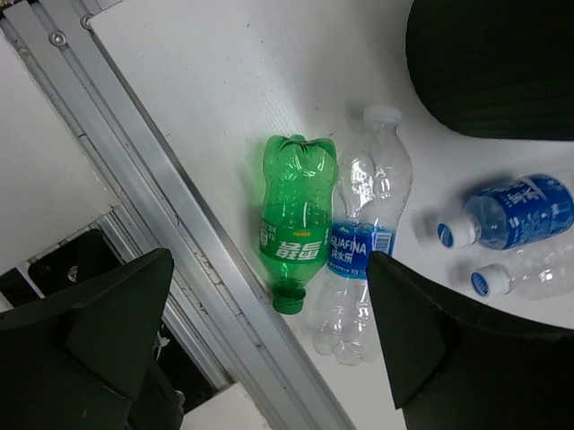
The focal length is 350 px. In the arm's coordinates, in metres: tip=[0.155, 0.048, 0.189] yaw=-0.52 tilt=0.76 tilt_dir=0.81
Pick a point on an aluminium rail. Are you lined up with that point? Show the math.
Aluminium rail: at (180, 233)
Where the gripper would land if it went straight down: (233, 207)
Error right in the picture ≈ -0.049 m
Error up in the picture ≈ -0.023 m
Picture right, in the arm's axes = (cos(yaw), sin(yaw)) = (cos(-0.52), sin(-0.52)) = (0.868, -0.497)
Picture up, in the arm's axes = (-sin(yaw), cos(yaw)) = (0.497, 0.868)
Move = error right · picture right + error up · picture up = -0.049 · (0.868, -0.497) + (-0.023) · (0.497, 0.868) = (-0.054, 0.004) m
Goal = tip + move = (0.155, 0.048) + (-0.054, 0.004) = (0.101, 0.052) m
Length of the move = √((-0.054)² + 0.004²) = 0.054 m
Lined up (within 0.02 m)? 0.054 ≥ 0.02, so no
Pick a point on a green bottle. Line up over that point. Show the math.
Green bottle: at (296, 225)
Where the gripper would land if it went straight down: (233, 207)
Error right in the picture ≈ 0.046 m
Error up in the picture ≈ -0.007 m
Picture right, in the arm's axes = (cos(yaw), sin(yaw)) = (cos(-0.52), sin(-0.52)) = (0.868, -0.497)
Picture up, in the arm's axes = (-sin(yaw), cos(yaw)) = (0.497, 0.868)
Move = error right · picture right + error up · picture up = 0.046 · (0.868, -0.497) + (-0.007) · (0.497, 0.868) = (0.036, -0.029) m
Goal = tip + move = (0.155, 0.048) + (0.036, -0.029) = (0.191, 0.019) m
Length of the move = √(0.036² + (-0.029)²) = 0.046 m
Lined up to begin with (within 0.02 m)? 0.046 ≥ 0.02, so no
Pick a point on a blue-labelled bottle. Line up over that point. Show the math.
Blue-labelled bottle: at (516, 210)
Where the gripper would land if it went straight down: (233, 207)
Error right in the picture ≈ 0.251 m
Error up in the picture ≈ -0.002 m
Picture right, in the arm's axes = (cos(yaw), sin(yaw)) = (cos(-0.52), sin(-0.52)) = (0.868, -0.497)
Picture up, in the arm's axes = (-sin(yaw), cos(yaw)) = (0.497, 0.868)
Move = error right · picture right + error up · picture up = 0.251 · (0.868, -0.497) + (-0.002) · (0.497, 0.868) = (0.217, -0.126) m
Goal = tip + move = (0.155, 0.048) + (0.217, -0.126) = (0.372, -0.078) m
Length of the move = √(0.217² + (-0.126)²) = 0.251 m
Lined up to begin with (within 0.02 m)? 0.251 ≥ 0.02, so no
